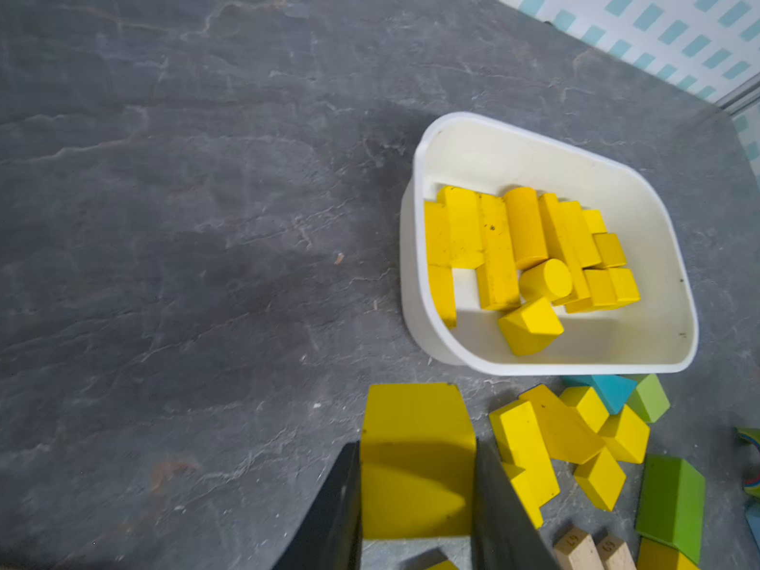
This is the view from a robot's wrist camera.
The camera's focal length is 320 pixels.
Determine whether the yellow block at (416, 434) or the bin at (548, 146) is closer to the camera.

the yellow block

